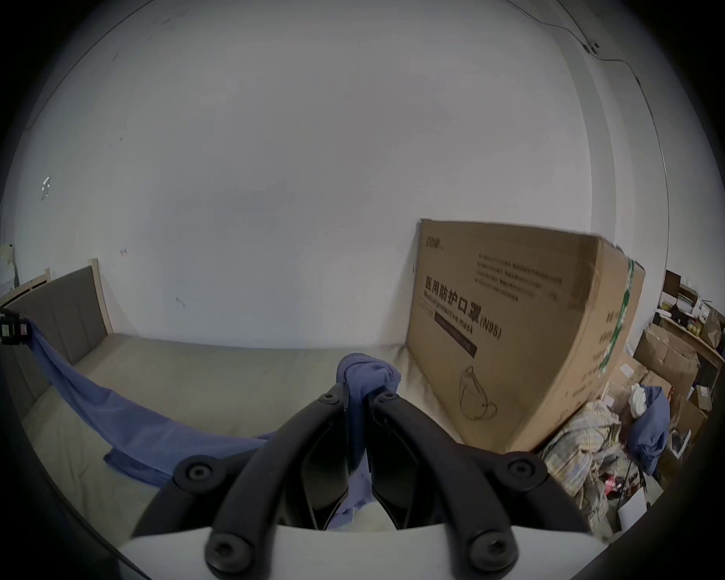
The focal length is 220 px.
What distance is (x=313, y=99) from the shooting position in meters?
0.55

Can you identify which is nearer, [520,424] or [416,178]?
[520,424]

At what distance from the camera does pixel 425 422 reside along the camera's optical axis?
0.214 ft

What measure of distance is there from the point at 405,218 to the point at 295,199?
37.7cm

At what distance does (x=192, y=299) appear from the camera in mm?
677

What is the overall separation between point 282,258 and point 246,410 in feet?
1.60

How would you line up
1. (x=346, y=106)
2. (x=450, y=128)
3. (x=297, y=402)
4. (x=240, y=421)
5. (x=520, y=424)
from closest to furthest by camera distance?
1. (x=520, y=424)
2. (x=240, y=421)
3. (x=297, y=402)
4. (x=346, y=106)
5. (x=450, y=128)

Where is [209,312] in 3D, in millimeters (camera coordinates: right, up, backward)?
(-590, -87, -703)

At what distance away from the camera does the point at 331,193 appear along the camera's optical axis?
0.66 metres

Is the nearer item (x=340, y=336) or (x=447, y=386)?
(x=447, y=386)

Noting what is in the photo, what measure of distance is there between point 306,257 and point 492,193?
769 millimetres

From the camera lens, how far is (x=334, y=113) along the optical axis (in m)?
0.57

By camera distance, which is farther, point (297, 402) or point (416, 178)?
point (416, 178)

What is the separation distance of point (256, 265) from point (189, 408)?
504mm

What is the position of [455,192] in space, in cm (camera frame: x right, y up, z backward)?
(34.5, 36.2, -71.3)

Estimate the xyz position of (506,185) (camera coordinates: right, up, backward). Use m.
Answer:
(0.610, 0.439, -0.720)

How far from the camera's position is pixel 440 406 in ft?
1.76

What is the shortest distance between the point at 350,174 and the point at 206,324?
780mm

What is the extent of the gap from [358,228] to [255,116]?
0.55m

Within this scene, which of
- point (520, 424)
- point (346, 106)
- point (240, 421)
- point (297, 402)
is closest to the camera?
point (520, 424)

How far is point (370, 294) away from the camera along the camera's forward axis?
0.79 metres

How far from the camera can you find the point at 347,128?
0.60 m

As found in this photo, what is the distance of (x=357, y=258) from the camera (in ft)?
2.44
